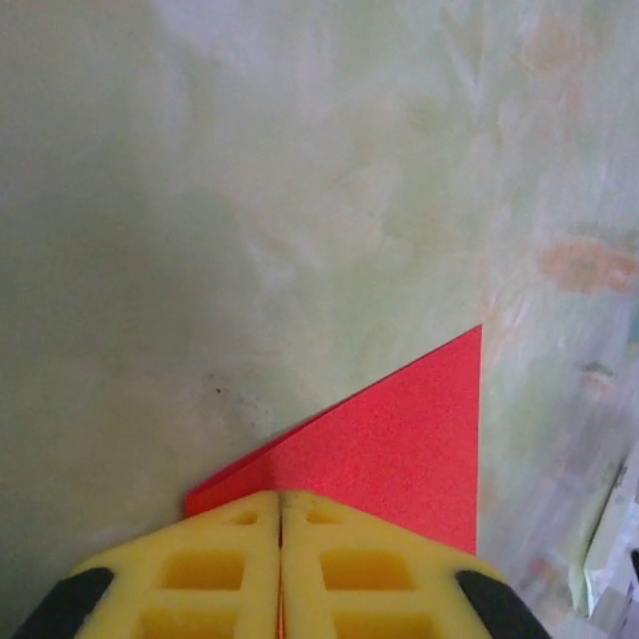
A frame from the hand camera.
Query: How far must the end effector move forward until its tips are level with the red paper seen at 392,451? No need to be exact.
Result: 2cm
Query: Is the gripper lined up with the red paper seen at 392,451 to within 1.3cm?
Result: no
